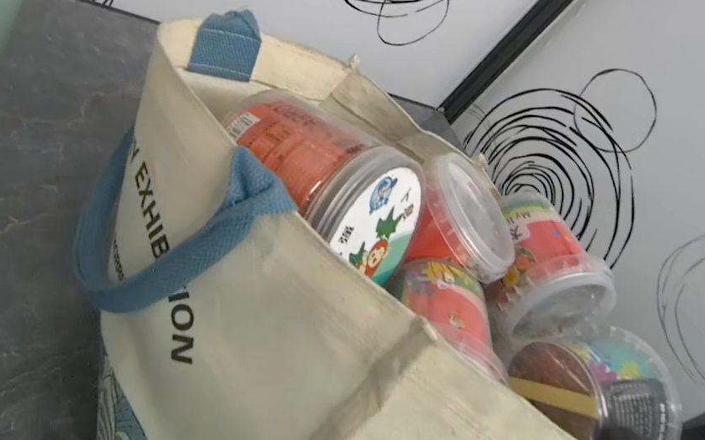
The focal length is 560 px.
Prompt: Work out whether the point at (701, 240) or the point at (540, 258) is the more distant one.
Response: the point at (701, 240)

Prompt: Please tell me the depth of the point at (271, 423) as seen from the camera. [cm]
Response: approximately 25.7 cm

Prompt: How far away does the point at (534, 106) sit from the point where this was shot (cm)?
Response: approximately 91.7 cm

Prompt: How far does the point at (659, 117) lie from the point of view of this shot (cm)?
Response: approximately 78.3 cm

Prompt: How far from the camera would you say the point at (528, 316) is (cm)?
Response: approximately 32.7 cm

Prompt: camera to the point at (694, 338) distance pls
[cm]
Response: approximately 75.2 cm

